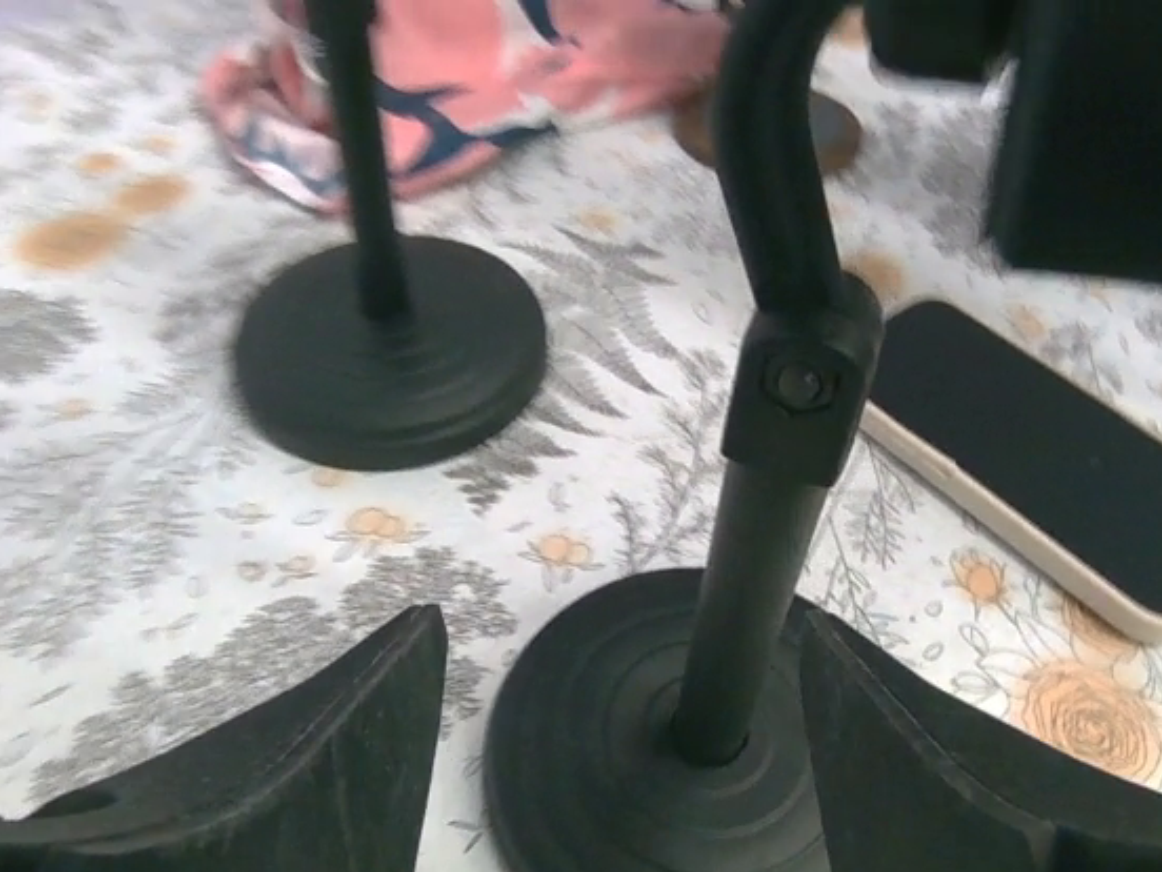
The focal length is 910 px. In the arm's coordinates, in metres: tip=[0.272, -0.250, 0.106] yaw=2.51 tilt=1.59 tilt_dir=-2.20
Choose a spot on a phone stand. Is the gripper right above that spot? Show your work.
Phone stand: at (390, 352)
Where the gripper would land: (609, 829)
Error right in the image ≈ -0.078 m
Error up in the image ≈ 0.157 m
Image right, in the arm's axes = (cos(yaw), sin(yaw)) = (cos(2.51), sin(2.51)) = (-0.807, 0.590)
Image up, in the arm's axes = (-sin(yaw), cos(yaw)) = (-0.590, -0.807)
Move = error right × image right + error up × image up = -0.078 × (-0.807, 0.590) + 0.157 × (-0.590, -0.807) = (-0.030, -0.173) m
New position = tip + move = (0.272, -0.250) + (-0.030, -0.173) = (0.242, -0.423) m
Length of the move = √((-0.030)² + (-0.173)²) = 0.176 m
Lined up (within 0.02 m)? 0.176 ≥ 0.02, so no
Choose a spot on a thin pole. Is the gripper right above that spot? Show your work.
Thin pole: at (365, 190)
Where the gripper would land: (609, 829)
Error right in the image ≈ -0.081 m
Error up in the image ≈ 0.170 m
Image right, in the arm's axes = (cos(yaw), sin(yaw)) = (cos(2.51), sin(2.51)) = (-0.807, 0.590)
Image up, in the arm's axes = (-sin(yaw), cos(yaw)) = (-0.590, -0.807)
Move = error right × image right + error up × image up = -0.081 × (-0.807, 0.590) + 0.170 × (-0.590, -0.807) = (-0.035, -0.185) m
New position = tip + move = (0.272, -0.250) + (-0.035, -0.185) = (0.237, -0.435) m
Length of the move = √((-0.035)² + (-0.185)²) = 0.188 m
Lined up (within 0.02 m)? 0.188 ≥ 0.02, so no
